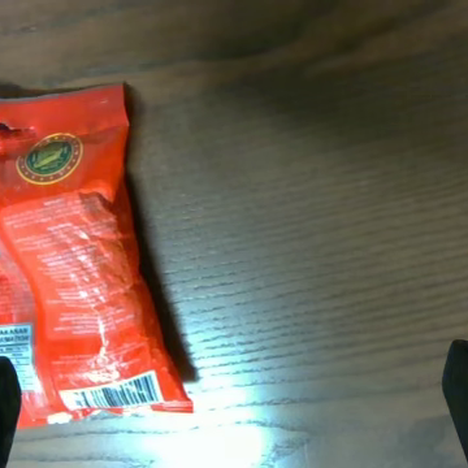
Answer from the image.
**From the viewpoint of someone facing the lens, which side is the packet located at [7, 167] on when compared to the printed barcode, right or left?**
right

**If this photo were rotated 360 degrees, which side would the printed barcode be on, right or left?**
left

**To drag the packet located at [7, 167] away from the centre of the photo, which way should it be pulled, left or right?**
left

